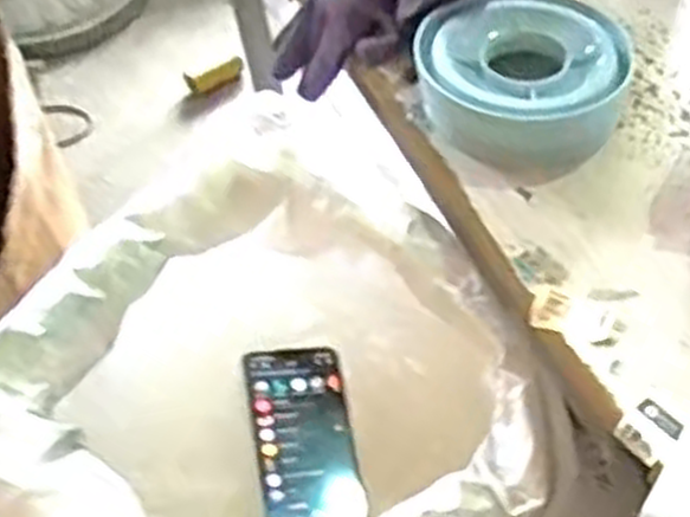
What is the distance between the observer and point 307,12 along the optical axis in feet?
2.623

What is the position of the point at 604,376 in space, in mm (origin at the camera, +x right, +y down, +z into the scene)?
(155, 71, 545)

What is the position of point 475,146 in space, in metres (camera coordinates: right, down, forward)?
(0.097, -0.082, 0.695)

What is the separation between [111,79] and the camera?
1789 millimetres

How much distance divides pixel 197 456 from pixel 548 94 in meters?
0.367

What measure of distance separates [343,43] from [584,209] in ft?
0.866

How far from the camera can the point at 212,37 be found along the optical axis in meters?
1.753

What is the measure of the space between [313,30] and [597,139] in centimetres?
25.1

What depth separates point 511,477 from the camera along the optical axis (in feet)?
2.023

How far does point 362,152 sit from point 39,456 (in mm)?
531

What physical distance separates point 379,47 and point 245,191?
6.28 inches

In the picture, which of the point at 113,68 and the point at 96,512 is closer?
the point at 96,512

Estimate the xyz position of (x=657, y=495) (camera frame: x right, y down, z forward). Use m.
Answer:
(0.171, 0.131, 0.487)

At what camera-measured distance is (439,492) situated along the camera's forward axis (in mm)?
615

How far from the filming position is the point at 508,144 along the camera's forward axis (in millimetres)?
696

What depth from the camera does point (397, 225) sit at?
0.680 meters

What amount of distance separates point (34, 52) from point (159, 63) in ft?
0.686

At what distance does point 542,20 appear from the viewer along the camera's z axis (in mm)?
710

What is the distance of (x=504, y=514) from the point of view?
59.8 cm
